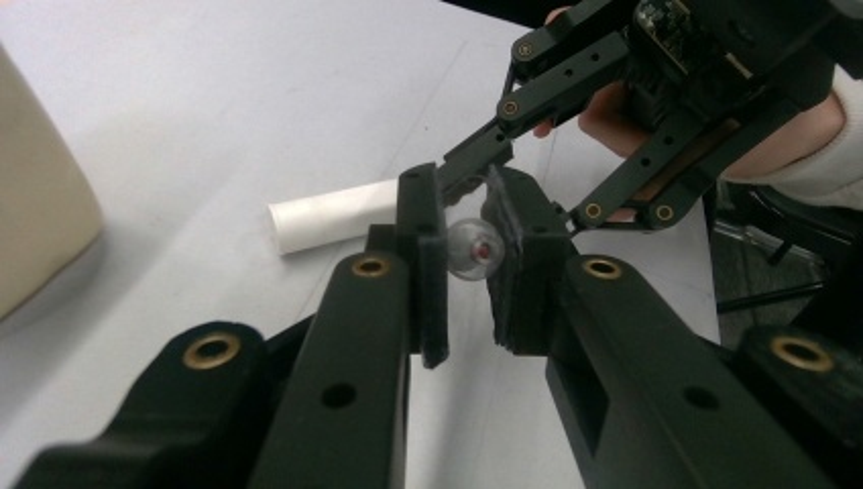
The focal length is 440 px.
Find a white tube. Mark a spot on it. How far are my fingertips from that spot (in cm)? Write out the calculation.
Where the fingertips would meet: at (451, 225), depth: about 10.8 cm
White tube: at (322, 219), depth: about 20.5 cm
Forward = object depth - fingertip depth = 20.5 - 10.8 = 9.7 cm
Right of the fingertips: about -5.5 cm
Down from the fingertips: about -0.7 cm
Total distance = sqrt(forward^2 + right^2 + down^2) = sqrt(9.7^2 + (-5.5)^2 + (-0.7)^2) = 11.2 cm
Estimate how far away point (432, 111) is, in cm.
30.7
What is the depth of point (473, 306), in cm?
21.5
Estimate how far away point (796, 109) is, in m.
0.143
